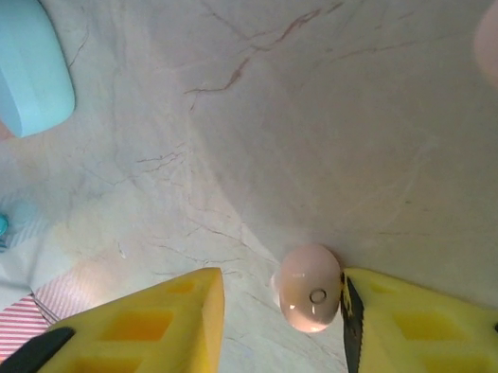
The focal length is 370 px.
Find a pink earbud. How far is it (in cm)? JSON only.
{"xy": [309, 299], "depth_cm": 9.2}
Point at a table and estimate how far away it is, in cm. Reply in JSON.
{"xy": [356, 61], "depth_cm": 6.9}
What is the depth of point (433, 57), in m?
0.060
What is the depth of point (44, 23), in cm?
14.2
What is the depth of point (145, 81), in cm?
12.0
